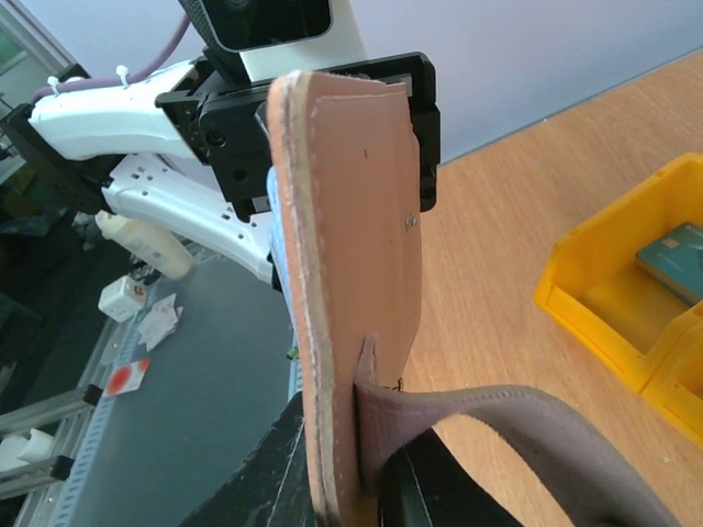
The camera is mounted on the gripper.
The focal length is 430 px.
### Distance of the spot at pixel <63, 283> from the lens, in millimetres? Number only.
3485

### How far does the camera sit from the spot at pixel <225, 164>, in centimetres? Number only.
17.7

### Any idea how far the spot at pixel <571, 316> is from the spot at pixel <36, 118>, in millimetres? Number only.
494

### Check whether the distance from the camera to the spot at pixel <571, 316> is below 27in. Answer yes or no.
yes

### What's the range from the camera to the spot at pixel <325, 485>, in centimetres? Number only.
6.5

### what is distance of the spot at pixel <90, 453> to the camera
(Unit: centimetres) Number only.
62.1

